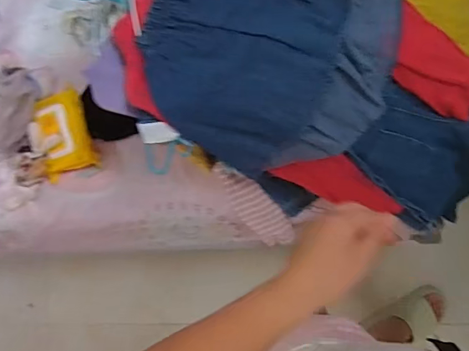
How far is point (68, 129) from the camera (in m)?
0.83
